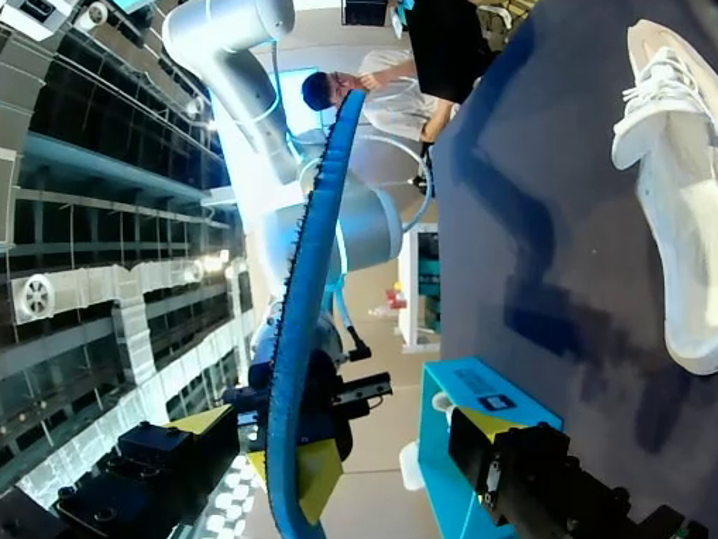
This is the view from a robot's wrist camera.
The surface at (435, 311) and the surface at (114, 243): distance? No need to be exact.
About 17 feet.
Give me the depth of the surface at (395, 179). No need to be exact.
About 7 feet.
What is the range offset of the surface at (378, 313) behind the surface at (435, 311)? No need to be exact.
About 1 foot.
Of the two, the surface at (579, 419) and the surface at (113, 249), which one is farther back?
The surface at (113, 249).
